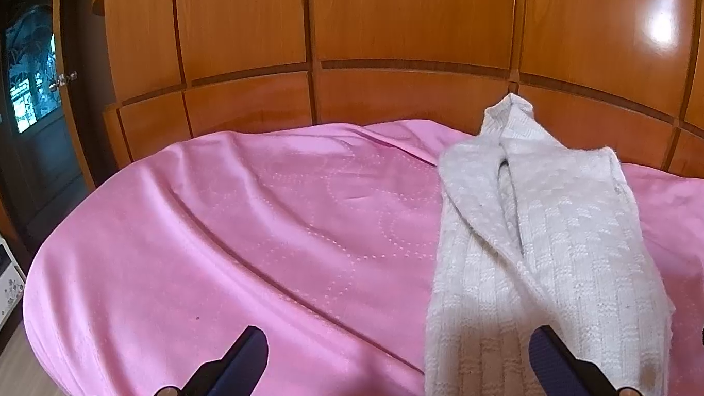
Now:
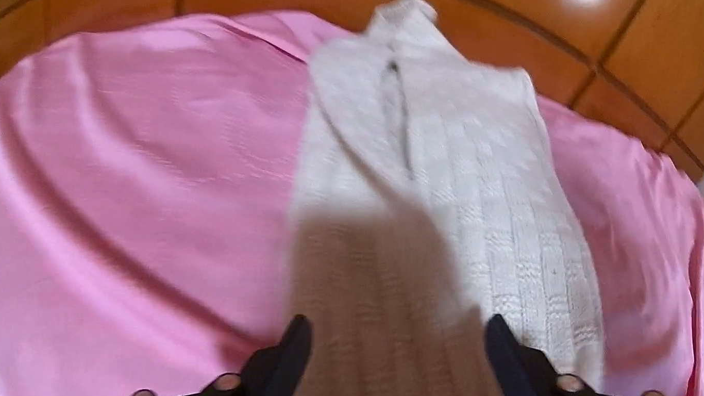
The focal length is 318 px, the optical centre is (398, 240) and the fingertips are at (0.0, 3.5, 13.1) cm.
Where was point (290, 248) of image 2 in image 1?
[435, 304]
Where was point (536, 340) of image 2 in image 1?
[612, 358]
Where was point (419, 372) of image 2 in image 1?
[522, 382]
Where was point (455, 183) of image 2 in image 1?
[553, 251]
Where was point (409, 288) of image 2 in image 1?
[520, 327]
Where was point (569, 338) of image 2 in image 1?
[637, 358]
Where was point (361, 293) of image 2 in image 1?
[485, 331]
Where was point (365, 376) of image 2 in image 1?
[483, 385]
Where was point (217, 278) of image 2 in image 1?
[382, 323]
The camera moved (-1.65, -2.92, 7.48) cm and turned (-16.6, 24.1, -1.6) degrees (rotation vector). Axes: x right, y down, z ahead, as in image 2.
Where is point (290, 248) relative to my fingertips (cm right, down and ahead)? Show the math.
Match in image 1: (435, 304)
Lens distortion: small
Without the rotation = (435, 304) rotated by (16.6, -24.1, 1.6) degrees = (297, 209)
Shift in y = 209 - 248 = -39 px
Pixels from centre = 209 - 240 = -31 px
Depth = (focal length × move down - pixels from centre × move ahead) / shift = (318 × (-2.92) - (-31) × 7.48) / (-39) = (-928.56 - (-231.88)) / (-39) = -696.68 / (-39) = 17.9 cm
Right of the camera ≈ -6.3 cm
Down from the camera ≈ 0.5 cm
Offset = (right, down, depth) - fingertips = (-6.3, 0.5, 17.9) - (0.0, 3.5, 13.1) = (-6.3, -3.0, 4.8) cm
Between the fingers? no
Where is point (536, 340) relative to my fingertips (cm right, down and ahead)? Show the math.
Match in image 1: (612, 358)
Lens distortion: too large to triangulate
Depth by eye ≈ 15.4 cm
Right of the camera ≈ 7.5 cm
Down from the camera ≈ 5.4 cm
Offset = (right, down, depth) - fingertips = (7.5, 5.4, 15.4) - (0.0, 3.5, 13.1) = (7.5, 1.9, 2.3) cm
Between the fingers? no
